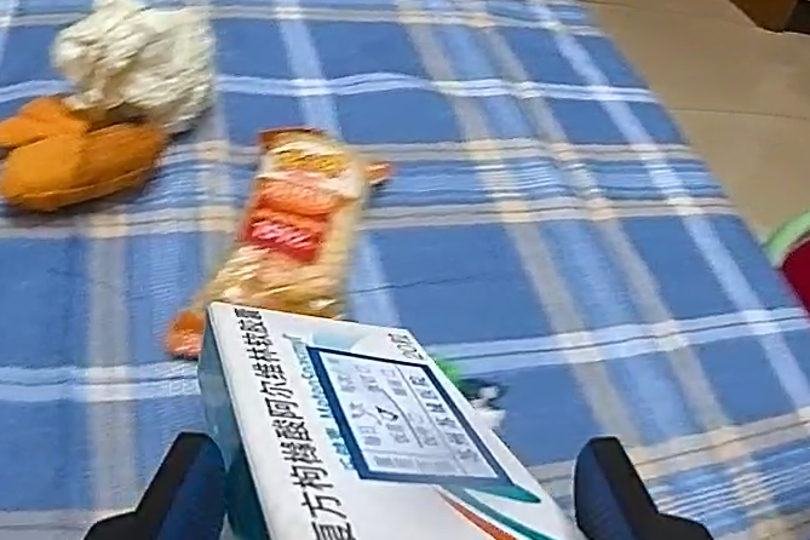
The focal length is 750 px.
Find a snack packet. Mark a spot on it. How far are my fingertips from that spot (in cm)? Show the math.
Where the fingertips would meet: pixel (406, 453), depth ≈ 13.1 cm
Snack packet: pixel (311, 182), depth ≈ 24.8 cm
Ahead = object depth - fingertip depth = 24.8 - 13.1 = 11.7 cm
Right of the fingertips ≈ -3.2 cm
Down from the fingertips ≈ -6.1 cm
Straight-line distance = √(ahead² + right² + down²) = √(11.7² + (-3.2)² + (-6.1)²) = 13.6 cm
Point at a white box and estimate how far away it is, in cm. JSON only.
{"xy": [392, 530], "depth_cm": 9.6}
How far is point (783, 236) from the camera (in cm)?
35.0
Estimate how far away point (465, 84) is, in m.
0.350
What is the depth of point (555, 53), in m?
0.388
